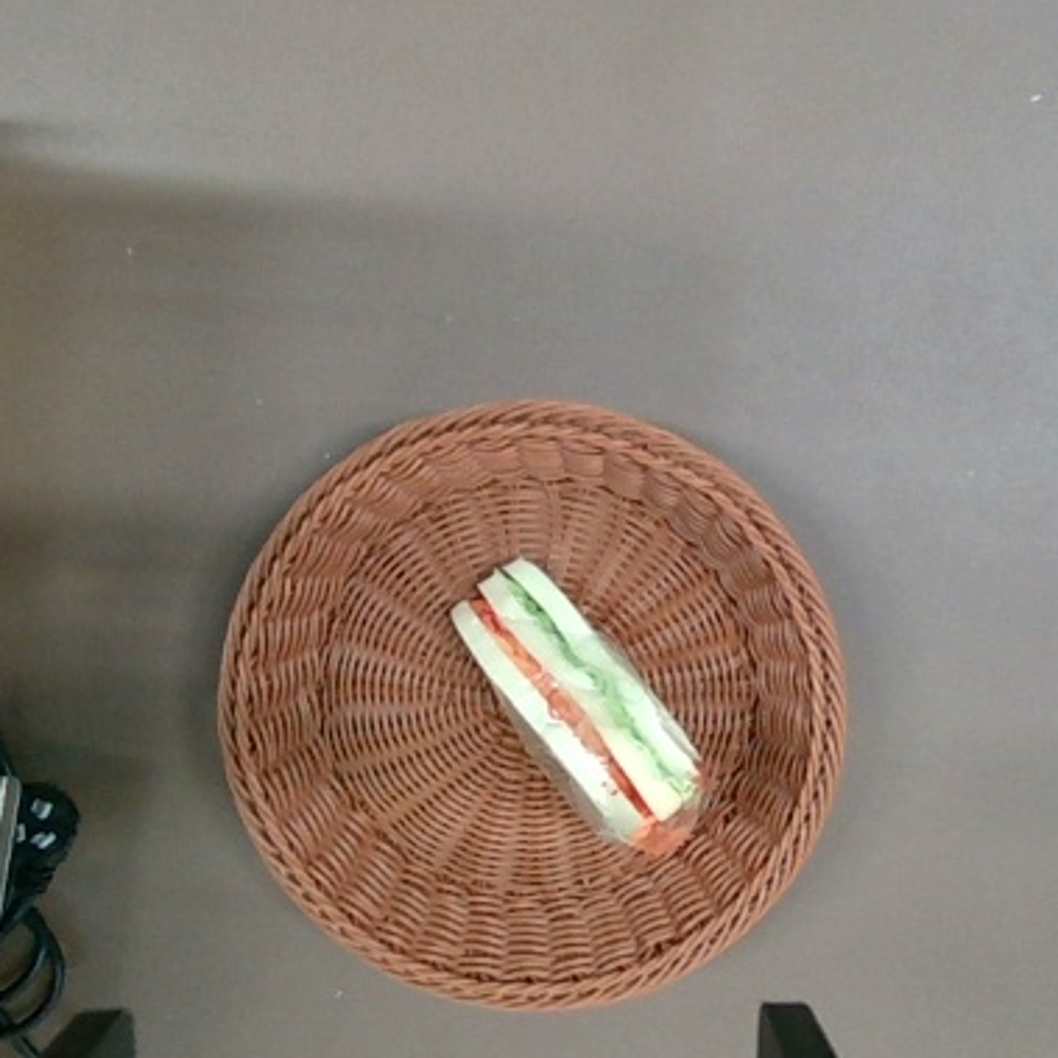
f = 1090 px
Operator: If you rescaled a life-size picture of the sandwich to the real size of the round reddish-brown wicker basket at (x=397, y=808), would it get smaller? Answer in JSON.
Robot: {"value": "no"}
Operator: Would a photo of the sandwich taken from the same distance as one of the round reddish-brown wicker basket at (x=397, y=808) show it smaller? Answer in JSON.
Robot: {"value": "yes"}
